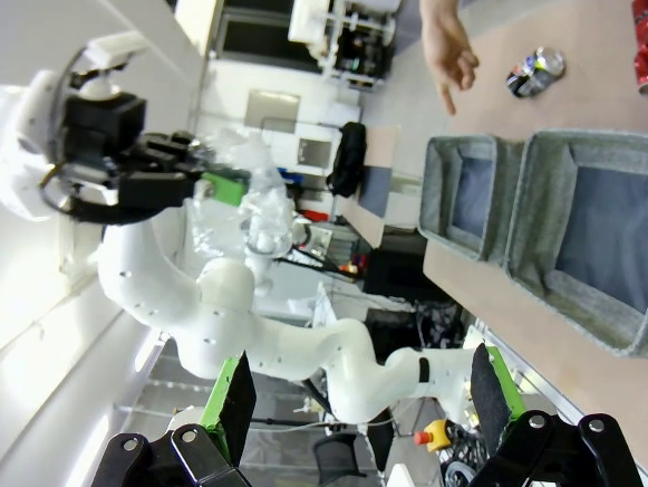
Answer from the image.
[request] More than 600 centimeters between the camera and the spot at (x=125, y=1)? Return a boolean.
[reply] False
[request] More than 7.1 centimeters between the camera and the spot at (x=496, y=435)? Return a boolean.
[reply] True
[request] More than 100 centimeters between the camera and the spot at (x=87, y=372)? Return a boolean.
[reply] True
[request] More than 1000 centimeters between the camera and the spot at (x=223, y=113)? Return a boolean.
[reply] False
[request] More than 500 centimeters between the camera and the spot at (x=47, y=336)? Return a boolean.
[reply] False
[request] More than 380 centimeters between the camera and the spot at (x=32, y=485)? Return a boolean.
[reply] False
